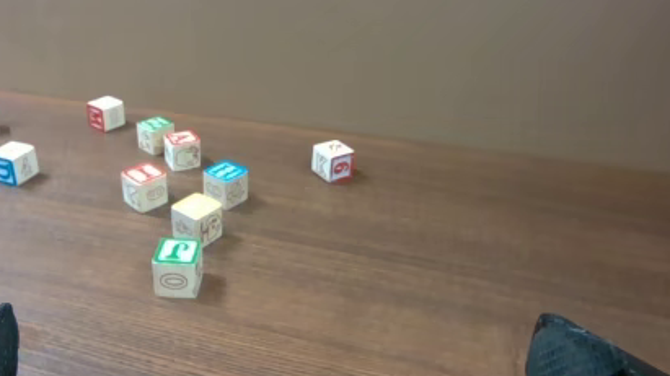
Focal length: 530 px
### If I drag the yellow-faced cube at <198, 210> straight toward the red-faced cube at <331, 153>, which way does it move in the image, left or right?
right

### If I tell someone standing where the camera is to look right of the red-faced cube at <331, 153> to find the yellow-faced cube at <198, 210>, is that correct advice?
no

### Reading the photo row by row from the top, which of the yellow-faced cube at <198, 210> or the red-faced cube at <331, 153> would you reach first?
the red-faced cube

